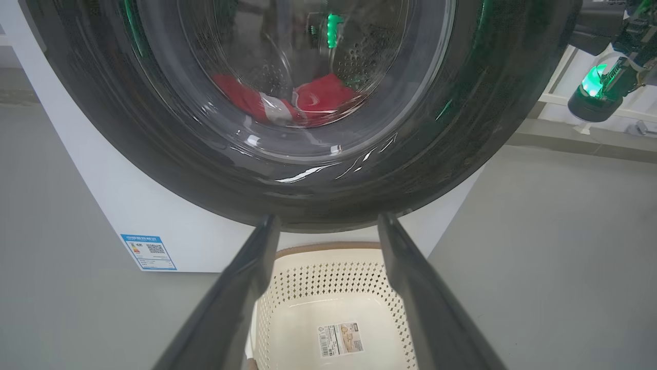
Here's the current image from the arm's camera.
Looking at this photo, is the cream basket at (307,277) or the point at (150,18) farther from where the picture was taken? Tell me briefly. the cream basket at (307,277)
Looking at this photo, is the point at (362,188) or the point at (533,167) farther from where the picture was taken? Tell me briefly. the point at (533,167)
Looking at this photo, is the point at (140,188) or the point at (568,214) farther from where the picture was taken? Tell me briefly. the point at (568,214)
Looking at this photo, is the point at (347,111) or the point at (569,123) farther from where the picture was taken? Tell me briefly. the point at (569,123)
